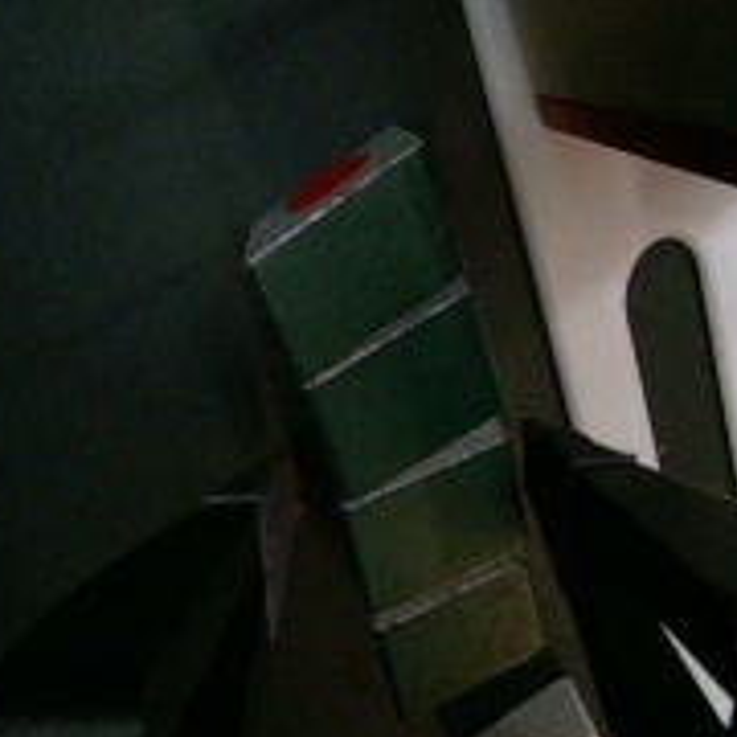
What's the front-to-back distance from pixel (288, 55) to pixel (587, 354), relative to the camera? About 1.1 inches
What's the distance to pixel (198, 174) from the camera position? About 5.9 inches
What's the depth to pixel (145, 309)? About 6.2 inches
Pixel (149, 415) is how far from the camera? About 6.4 inches
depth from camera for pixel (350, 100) About 5.9 inches
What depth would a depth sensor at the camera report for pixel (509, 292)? About 6.5 inches
